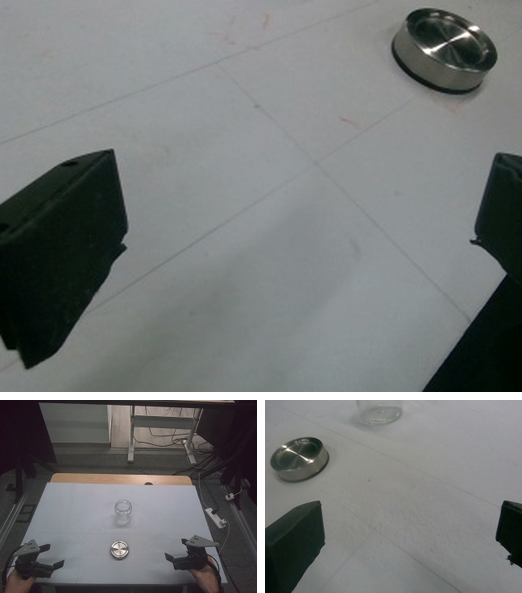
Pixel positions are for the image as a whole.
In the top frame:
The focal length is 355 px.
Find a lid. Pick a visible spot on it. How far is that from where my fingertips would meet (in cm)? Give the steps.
Where the fingertips would meet: pixel (294, 181), depth ≈ 10.8 cm
Lid: pixel (446, 49), depth ≈ 25.1 cm
Forward = object depth − fingertip depth = 25.1 − 10.8 = 14.3 cm
Right of the fingertips ≈ 11.5 cm
Down from the fingertips ≈ -10.0 cm
Distance = √(forward² + right² + down²) = √(14.3² + 11.5² + (-10.0)²) = 20.9 cm
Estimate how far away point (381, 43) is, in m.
0.268
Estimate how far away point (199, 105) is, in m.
0.200
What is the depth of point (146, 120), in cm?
18.7
